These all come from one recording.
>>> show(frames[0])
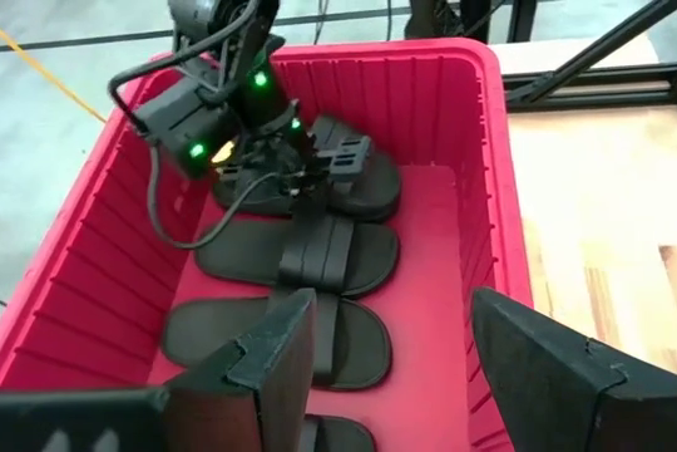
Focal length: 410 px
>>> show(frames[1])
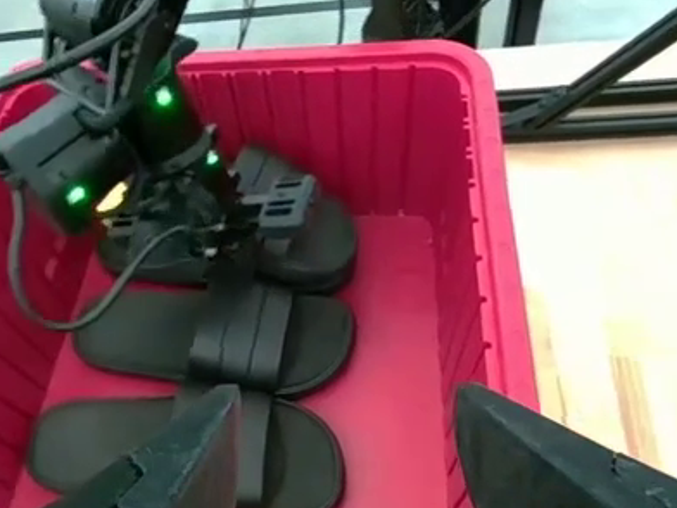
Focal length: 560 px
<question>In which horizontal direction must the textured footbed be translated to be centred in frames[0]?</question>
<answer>right</answer>
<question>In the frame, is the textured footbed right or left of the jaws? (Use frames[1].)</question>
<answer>left</answer>
